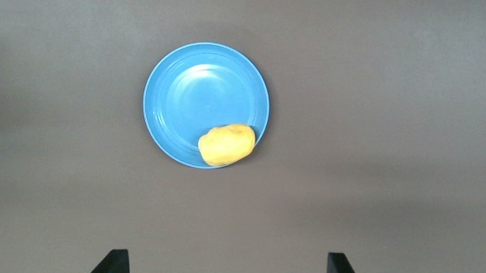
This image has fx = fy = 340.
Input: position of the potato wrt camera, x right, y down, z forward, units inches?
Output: [-1.6, 0.5, 20.2]
